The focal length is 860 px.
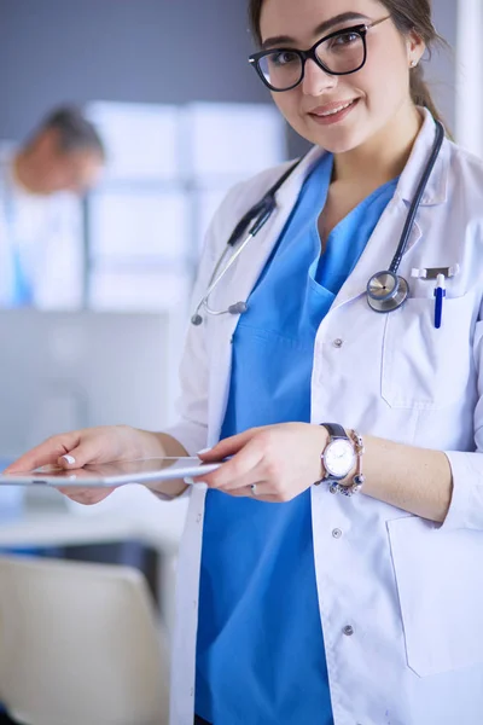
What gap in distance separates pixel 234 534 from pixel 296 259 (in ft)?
1.32

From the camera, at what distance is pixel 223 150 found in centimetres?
587

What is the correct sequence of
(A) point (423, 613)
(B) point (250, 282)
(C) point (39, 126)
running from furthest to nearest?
1. (C) point (39, 126)
2. (B) point (250, 282)
3. (A) point (423, 613)

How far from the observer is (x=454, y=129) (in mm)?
2240

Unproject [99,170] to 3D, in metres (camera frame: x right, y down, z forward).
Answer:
(-0.93, -1.26, 5.64)

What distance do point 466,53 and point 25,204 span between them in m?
3.68

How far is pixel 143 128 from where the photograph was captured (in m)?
5.76

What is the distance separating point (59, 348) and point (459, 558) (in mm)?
1598

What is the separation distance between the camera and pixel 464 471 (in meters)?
1.03

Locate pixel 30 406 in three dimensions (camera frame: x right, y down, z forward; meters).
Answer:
(-0.60, 0.13, 2.45)

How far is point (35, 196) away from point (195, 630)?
463cm

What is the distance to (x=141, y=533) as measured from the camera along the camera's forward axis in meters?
2.34

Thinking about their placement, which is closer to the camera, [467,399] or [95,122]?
[467,399]

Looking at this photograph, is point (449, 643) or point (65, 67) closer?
point (449, 643)

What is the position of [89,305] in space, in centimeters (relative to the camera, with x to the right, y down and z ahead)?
(-104, -39, 588)

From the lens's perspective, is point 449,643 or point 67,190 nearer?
point 449,643

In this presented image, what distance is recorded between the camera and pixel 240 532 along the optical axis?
3.98ft

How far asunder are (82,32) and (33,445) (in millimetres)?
3858

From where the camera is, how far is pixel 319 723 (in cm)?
111

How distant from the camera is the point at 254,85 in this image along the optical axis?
226 inches

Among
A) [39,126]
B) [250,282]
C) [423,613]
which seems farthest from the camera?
[39,126]

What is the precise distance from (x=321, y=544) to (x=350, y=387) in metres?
0.20

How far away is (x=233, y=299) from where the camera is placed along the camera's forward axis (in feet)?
4.15
